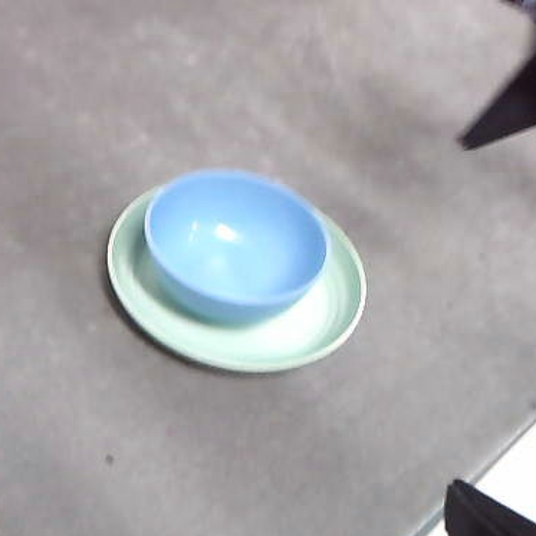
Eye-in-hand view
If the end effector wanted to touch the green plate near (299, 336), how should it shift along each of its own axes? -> It's 2.2 inches right, 3.7 inches down and 13.8 inches forward in the gripper's frame.
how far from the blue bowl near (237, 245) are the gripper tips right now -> It measures 16.6 inches.
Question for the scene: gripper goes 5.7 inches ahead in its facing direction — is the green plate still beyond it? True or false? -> True.
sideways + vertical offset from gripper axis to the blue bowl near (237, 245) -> The alignment correction needed for the blue bowl near (237, 245) in the gripper frame is 0.5 inches right and 1.5 inches down.
